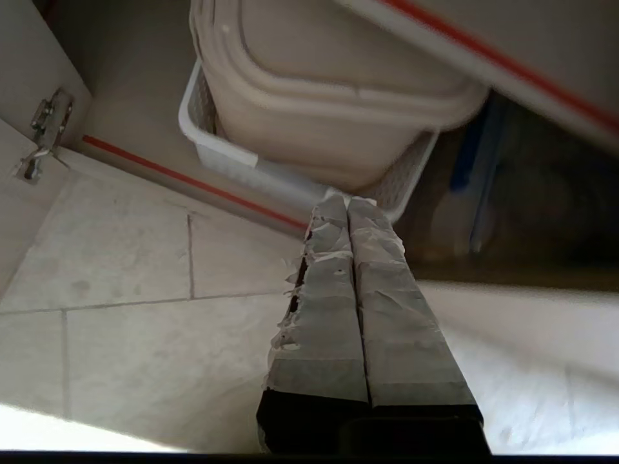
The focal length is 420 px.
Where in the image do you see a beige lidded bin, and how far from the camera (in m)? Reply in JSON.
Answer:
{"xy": [324, 84], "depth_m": 0.323}

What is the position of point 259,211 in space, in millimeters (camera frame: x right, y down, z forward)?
(-73, -30, 614)

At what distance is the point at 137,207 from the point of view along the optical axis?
65.8 cm

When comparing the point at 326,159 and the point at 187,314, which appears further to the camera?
the point at 187,314

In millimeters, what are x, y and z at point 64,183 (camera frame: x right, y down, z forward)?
(-344, -67, 588)

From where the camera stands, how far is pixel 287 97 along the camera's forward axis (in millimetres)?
321

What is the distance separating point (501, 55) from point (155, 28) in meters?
0.532

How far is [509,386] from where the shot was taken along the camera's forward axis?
2.638 ft

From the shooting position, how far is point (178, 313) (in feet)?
2.172

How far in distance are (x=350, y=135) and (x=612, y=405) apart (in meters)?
0.886

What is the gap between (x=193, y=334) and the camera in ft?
2.182

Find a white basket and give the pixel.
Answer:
[234,161]

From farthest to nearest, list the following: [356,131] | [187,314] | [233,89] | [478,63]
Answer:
[187,314]
[356,131]
[233,89]
[478,63]

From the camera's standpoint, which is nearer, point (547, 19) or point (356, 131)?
point (547, 19)

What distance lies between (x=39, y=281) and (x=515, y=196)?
661mm

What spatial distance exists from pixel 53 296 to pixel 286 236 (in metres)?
0.358

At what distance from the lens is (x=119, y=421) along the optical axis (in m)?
0.626

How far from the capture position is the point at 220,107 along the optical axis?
1.349 ft

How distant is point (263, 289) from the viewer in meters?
0.700
